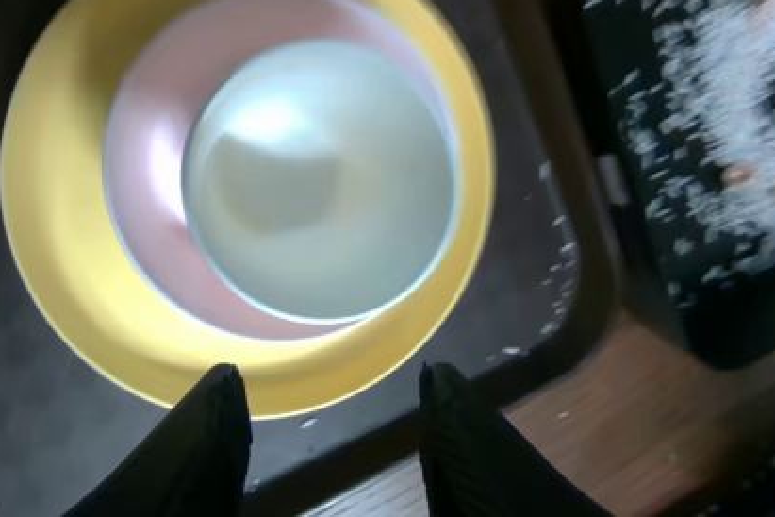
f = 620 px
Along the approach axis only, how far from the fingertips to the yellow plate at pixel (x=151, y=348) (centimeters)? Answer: Still 11.2 cm.
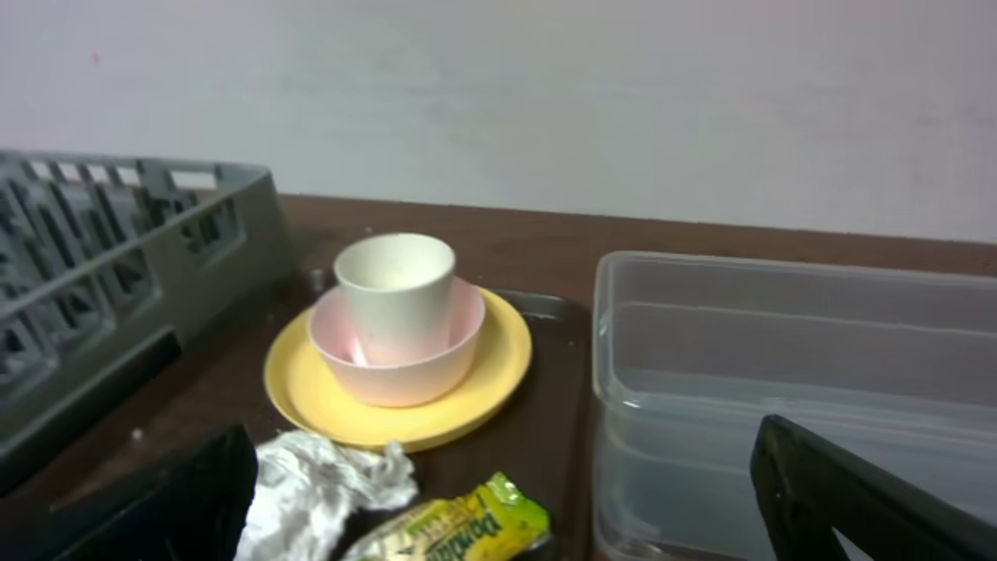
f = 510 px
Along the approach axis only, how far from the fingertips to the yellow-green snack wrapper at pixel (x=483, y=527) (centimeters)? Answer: Still 9.6 cm.
